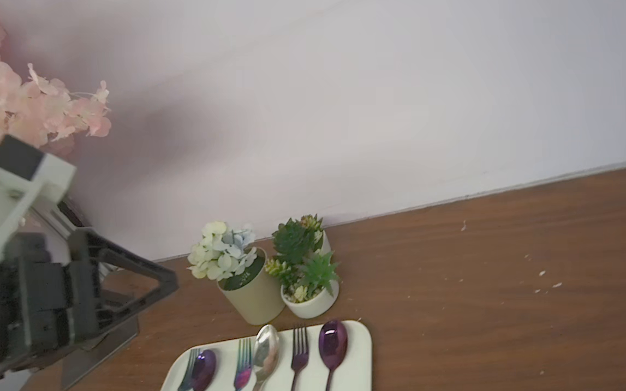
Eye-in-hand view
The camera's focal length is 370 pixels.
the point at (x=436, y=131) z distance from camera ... 53.7 centimetres
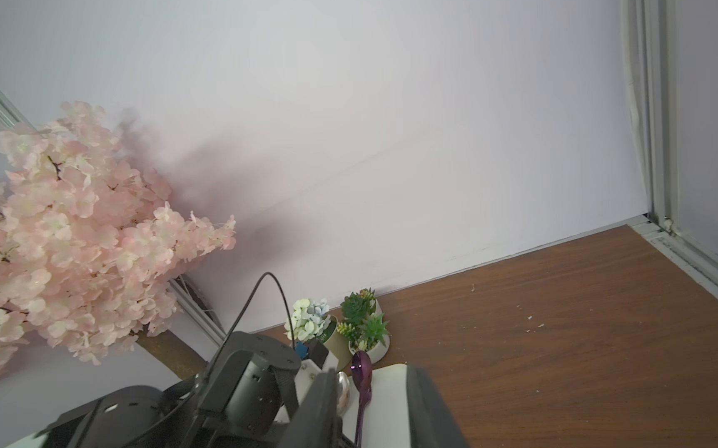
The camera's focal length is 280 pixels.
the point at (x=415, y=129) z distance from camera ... 52.7 centimetres
